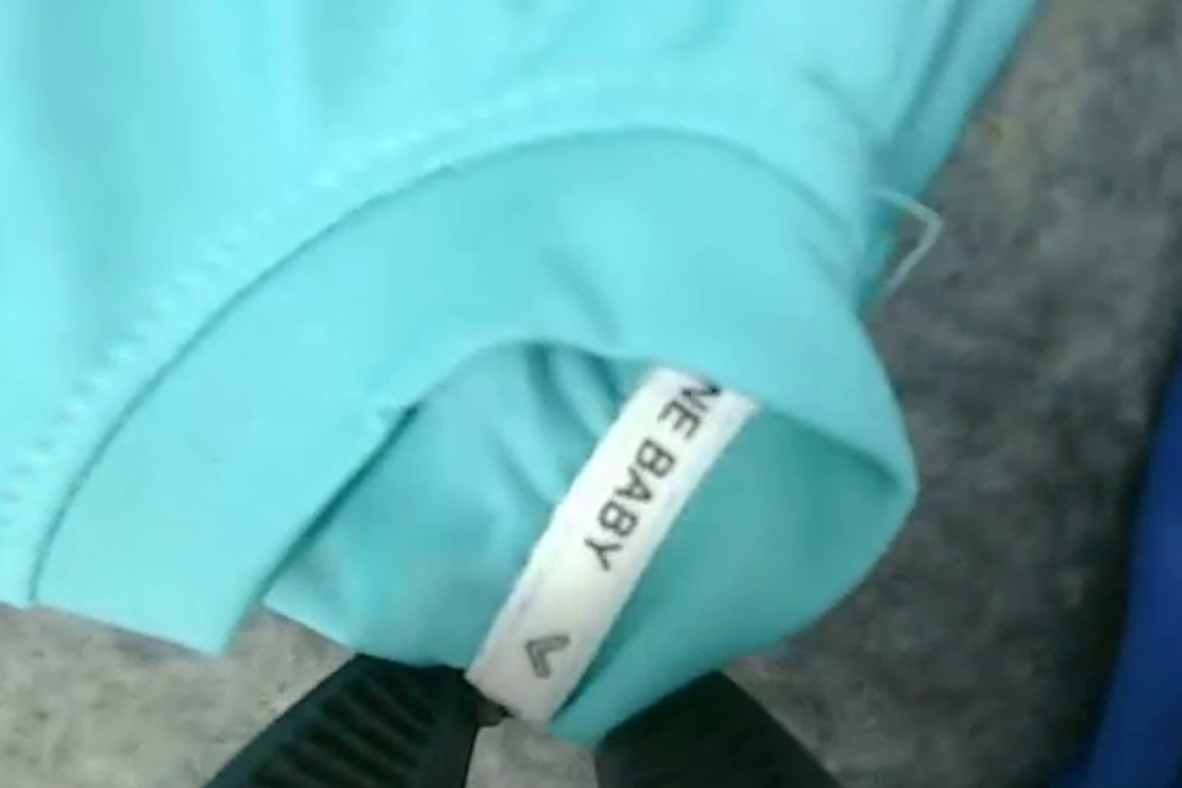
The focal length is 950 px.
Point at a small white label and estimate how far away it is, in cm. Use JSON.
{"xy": [620, 506], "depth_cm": 10.3}
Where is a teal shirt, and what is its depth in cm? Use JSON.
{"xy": [312, 243], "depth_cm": 10.2}
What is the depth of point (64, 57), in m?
0.096
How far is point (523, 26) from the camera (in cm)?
9.6
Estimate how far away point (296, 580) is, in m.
0.111
